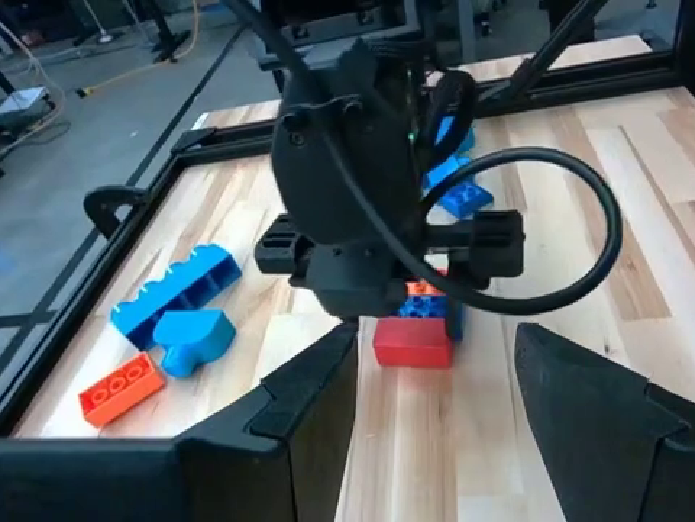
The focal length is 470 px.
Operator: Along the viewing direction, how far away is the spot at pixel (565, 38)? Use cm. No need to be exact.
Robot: Roughly 54 cm from the viewpoint.
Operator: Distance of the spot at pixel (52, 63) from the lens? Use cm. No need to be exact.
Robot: I'd say 465 cm.
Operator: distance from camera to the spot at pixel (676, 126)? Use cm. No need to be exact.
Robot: About 51 cm.
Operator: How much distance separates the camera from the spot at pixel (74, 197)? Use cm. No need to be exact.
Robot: It's 278 cm away.
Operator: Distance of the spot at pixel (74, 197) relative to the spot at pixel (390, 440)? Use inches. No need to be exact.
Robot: 116 in
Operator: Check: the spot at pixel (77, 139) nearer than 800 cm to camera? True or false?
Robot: True.
